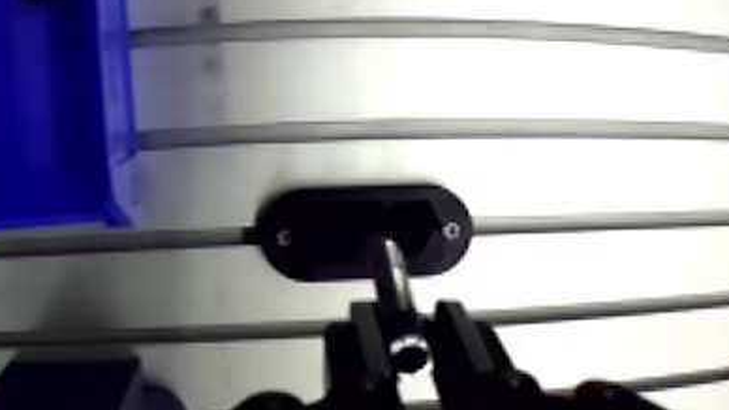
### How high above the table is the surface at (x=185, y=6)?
0 cm.

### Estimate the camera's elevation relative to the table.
35 cm.

